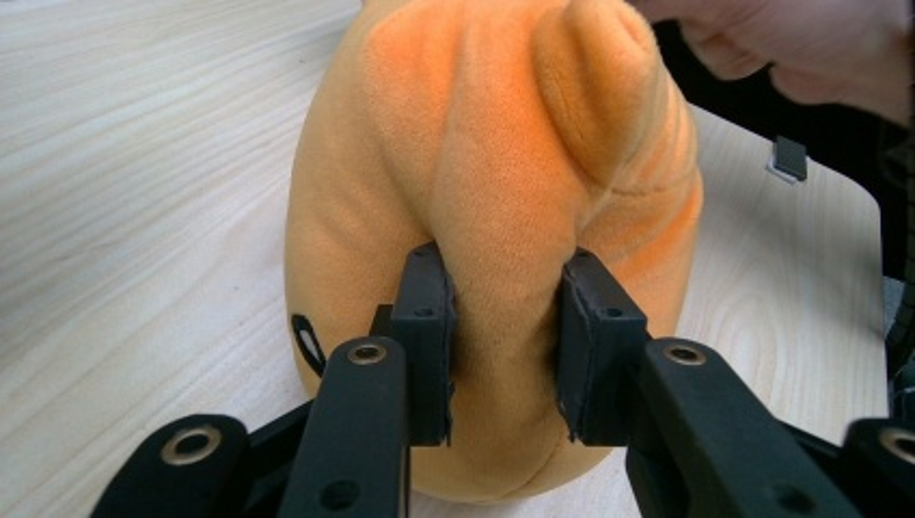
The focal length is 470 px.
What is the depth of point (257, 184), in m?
0.21
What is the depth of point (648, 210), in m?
0.11
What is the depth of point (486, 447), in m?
0.10
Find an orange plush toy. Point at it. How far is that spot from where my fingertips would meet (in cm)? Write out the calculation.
Where the fingertips would meet: pixel (497, 290), depth ≈ 11.4 cm
Orange plush toy: pixel (497, 143), depth ≈ 8.7 cm
Ahead = object depth - fingertip depth = 8.7 - 11.4 = -2.7 cm
Right of the fingertips ≈ -0.2 cm
Down from the fingertips ≈ -2.9 cm
Distance = √(ahead² + right² + down²) = √((-2.7)² + (-0.2)² + (-2.9)²) = 4.0 cm
